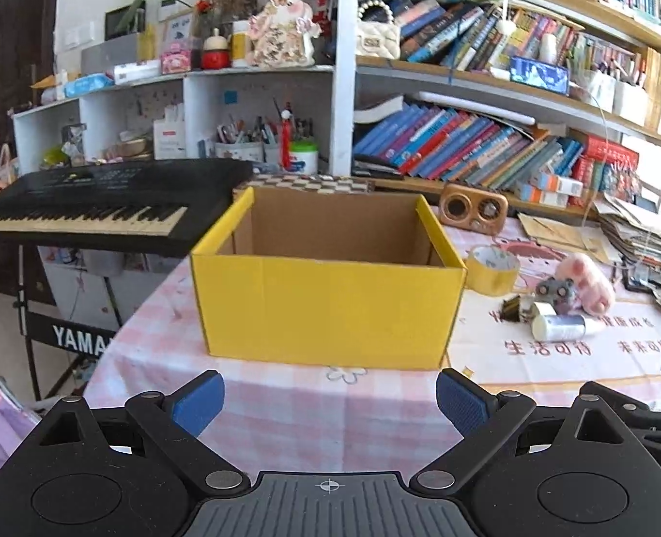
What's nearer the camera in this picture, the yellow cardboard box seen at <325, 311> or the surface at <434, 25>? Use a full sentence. Of the yellow cardboard box seen at <325, 311> and the surface at <434, 25>, the camera is closer to the yellow cardboard box seen at <325, 311>.
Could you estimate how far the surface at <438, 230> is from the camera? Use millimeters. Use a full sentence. The depth of the surface at <438, 230> is 377 mm.
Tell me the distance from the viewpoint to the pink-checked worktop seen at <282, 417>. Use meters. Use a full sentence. The estimated depth of the pink-checked worktop seen at <282, 417> from the camera is 0.343 m.
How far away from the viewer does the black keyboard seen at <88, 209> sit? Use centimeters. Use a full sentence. The distance from the camera to the black keyboard seen at <88, 209> is 69.9 cm.
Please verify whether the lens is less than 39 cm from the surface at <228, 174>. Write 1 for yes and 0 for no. 0
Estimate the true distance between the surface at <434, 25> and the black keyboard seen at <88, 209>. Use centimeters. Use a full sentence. The direct distance between the surface at <434, 25> and the black keyboard seen at <88, 209> works out to 91.0 cm.
